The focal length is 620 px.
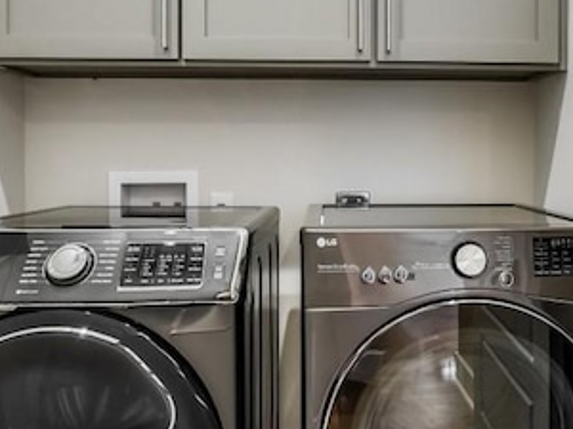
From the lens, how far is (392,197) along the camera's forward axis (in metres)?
2.13

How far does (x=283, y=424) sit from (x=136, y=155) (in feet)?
3.37

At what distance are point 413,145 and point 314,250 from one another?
884 mm

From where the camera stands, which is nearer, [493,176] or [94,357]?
[94,357]

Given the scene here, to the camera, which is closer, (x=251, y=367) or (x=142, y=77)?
(x=251, y=367)

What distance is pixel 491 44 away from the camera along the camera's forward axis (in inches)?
68.8

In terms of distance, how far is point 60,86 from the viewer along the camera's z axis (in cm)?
221

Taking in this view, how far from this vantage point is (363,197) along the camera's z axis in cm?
211

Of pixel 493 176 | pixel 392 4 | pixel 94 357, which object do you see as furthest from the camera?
pixel 493 176

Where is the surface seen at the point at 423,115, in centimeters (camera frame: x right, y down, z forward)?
(48, -35, 211)

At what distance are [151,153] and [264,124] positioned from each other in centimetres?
39

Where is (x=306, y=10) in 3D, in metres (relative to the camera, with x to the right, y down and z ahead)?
(0.06, -0.59, 1.77)

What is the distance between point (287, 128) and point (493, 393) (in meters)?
1.13

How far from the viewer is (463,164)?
6.93ft

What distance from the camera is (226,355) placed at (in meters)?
1.30

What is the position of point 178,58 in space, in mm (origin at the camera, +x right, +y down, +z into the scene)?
(-299, -451, 1822)

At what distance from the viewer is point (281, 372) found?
2.12 metres

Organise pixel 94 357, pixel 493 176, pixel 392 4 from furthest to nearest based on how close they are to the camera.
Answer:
pixel 493 176
pixel 392 4
pixel 94 357

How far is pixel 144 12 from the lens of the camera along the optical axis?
181cm

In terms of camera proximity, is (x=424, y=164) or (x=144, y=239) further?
(x=424, y=164)

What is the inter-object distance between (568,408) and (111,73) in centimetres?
165

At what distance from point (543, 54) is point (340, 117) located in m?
0.71

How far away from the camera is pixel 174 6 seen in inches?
70.5
